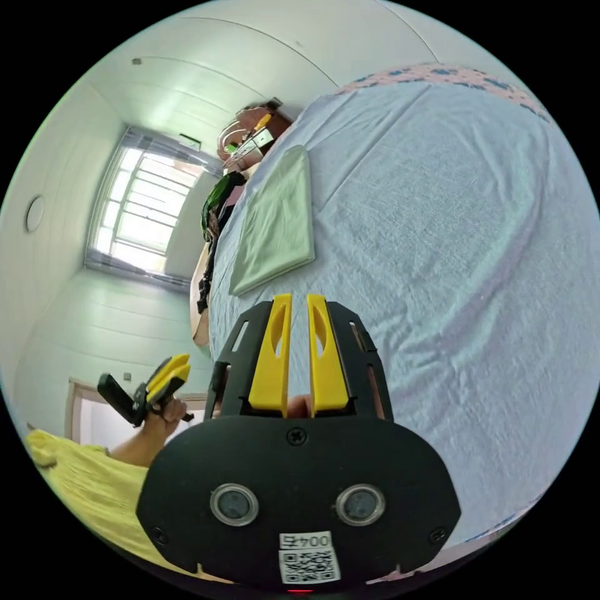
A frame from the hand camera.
The 3D distance between the surface at column 365, row 171 and the surface at column 250, row 167 comes to 79.8 inches.
The distance from the surface at column 345, row 351 to the surface at column 184, row 265 is 156.2 inches.
The 3D distance between the surface at column 418, row 189 and the surface at column 235, row 191 comes to 64.6 inches.
The depth of the surface at column 418, row 189 is 6.7 inches.
Of the two, the surface at column 250, row 167 and the surface at column 410, row 400, the farther is the surface at column 250, row 167.
The camera depth at the surface at column 235, row 191 is 52.5 inches.
From the camera's viewpoint, the farther of the surface at column 345, row 351 and the surface at column 365, row 171 is the surface at column 365, row 171.
Looking through the camera, the surface at column 184, row 265 is about 121.7 inches away.
